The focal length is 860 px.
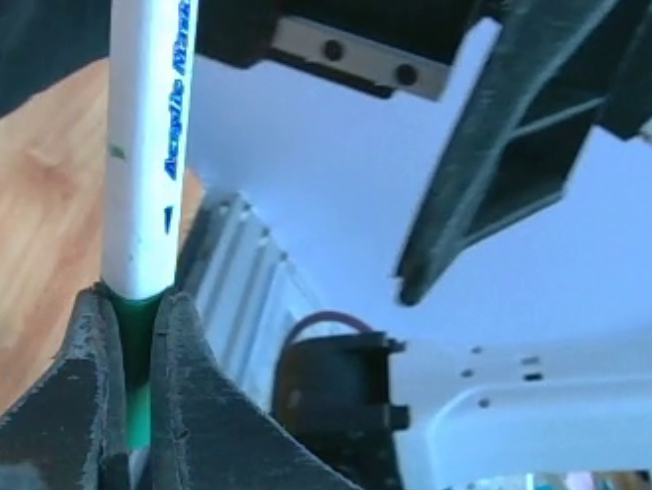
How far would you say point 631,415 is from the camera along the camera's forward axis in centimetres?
42.1

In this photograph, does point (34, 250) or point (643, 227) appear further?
point (643, 227)

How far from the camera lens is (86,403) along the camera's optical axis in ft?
0.304

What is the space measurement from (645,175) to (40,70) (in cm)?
61.2

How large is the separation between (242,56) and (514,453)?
279mm

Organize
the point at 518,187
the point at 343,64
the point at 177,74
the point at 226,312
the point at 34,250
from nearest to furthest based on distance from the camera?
the point at 177,74, the point at 518,187, the point at 343,64, the point at 34,250, the point at 226,312

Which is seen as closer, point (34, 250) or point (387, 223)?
point (34, 250)

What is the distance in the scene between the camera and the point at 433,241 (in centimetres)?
15.3

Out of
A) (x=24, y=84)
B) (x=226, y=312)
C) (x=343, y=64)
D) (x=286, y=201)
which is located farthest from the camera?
(x=286, y=201)

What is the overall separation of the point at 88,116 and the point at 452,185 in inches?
18.87

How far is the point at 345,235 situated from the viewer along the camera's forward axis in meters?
0.776

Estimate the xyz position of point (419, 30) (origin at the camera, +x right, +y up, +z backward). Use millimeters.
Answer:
(22, 55, -225)

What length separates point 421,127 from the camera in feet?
2.357

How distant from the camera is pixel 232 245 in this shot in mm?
708

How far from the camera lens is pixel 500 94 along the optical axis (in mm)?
160

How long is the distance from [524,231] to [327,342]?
325 millimetres

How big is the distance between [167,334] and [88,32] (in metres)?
0.105

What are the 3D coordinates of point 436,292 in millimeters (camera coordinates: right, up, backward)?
(92, -41, -791)

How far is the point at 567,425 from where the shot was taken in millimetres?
427

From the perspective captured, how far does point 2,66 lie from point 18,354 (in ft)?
0.987

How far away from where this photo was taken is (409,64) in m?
0.224

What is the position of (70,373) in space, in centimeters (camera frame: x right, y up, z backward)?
(-3.1, -1.6, -10.0)

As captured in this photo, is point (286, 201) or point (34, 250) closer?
point (34, 250)
